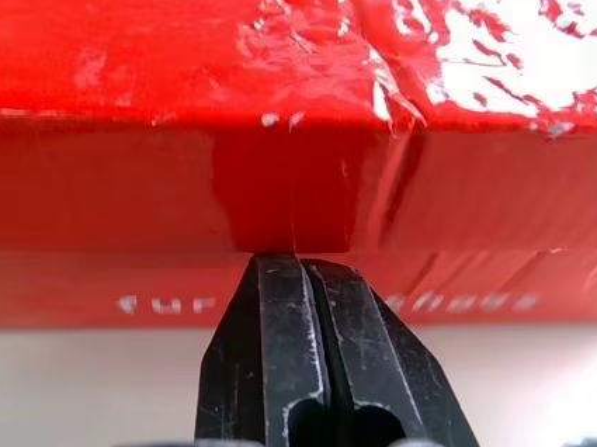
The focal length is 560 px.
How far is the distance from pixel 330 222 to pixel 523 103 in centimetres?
3.2

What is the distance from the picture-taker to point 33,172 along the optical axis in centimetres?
7.4

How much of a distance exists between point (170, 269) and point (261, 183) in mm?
30

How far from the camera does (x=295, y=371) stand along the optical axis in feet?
0.204

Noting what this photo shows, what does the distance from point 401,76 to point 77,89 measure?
0.043m

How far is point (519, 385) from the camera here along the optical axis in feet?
0.471

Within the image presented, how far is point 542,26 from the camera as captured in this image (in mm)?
90

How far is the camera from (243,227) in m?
0.088

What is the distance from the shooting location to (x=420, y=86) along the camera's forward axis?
0.254 ft

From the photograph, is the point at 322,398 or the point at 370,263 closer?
the point at 322,398

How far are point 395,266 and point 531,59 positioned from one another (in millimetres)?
43

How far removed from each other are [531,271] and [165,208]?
7.8 cm

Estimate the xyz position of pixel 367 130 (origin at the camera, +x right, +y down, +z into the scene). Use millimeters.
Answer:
(9, -12, 73)

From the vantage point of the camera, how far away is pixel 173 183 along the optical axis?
78 mm

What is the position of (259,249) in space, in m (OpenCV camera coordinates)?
(-0.007, 0.004, 0.092)

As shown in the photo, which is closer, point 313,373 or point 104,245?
point 313,373

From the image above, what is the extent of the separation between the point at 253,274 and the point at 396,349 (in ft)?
0.084

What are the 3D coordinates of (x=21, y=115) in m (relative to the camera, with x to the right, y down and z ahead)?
(-0.034, -0.013, 0.065)

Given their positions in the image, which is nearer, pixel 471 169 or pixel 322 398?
pixel 322 398

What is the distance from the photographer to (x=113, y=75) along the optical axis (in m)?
0.070

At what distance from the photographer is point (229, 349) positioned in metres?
0.071
